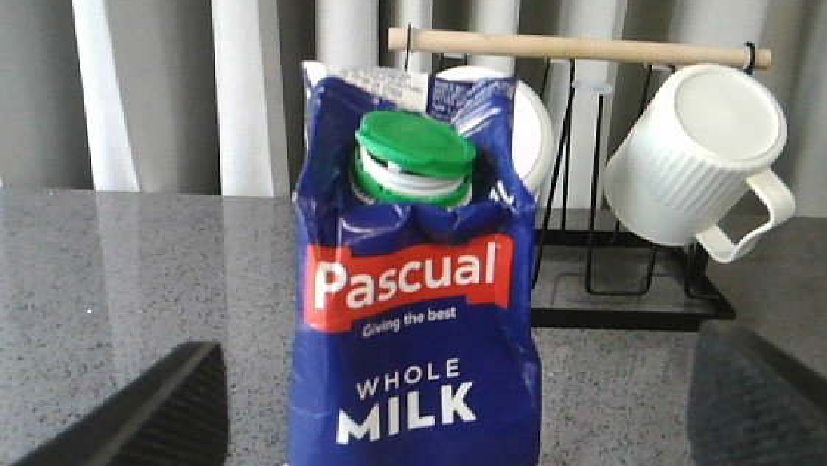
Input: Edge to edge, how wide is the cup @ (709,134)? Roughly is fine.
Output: 10 cm
